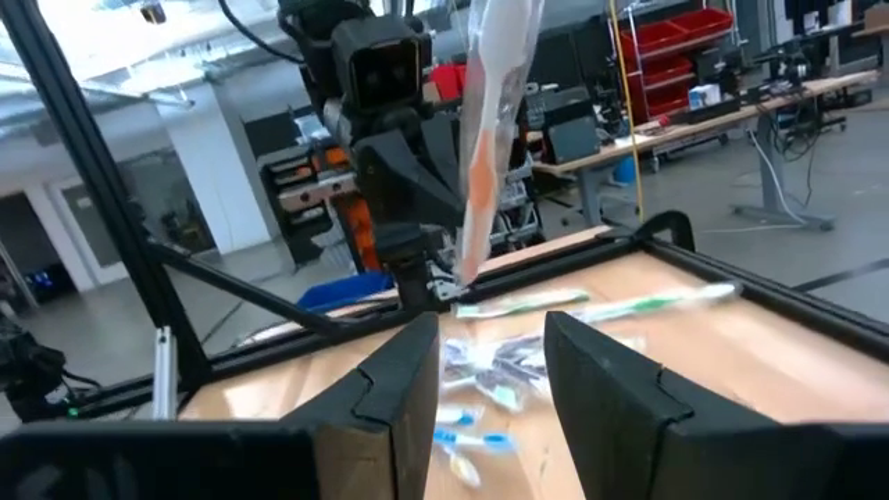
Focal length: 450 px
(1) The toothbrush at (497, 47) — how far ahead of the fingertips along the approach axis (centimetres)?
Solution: 8.0 centimetres
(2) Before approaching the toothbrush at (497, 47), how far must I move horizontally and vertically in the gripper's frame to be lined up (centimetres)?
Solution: right by 0.8 centimetres; up by 6.8 centimetres
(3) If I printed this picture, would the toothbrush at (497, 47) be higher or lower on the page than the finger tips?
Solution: higher
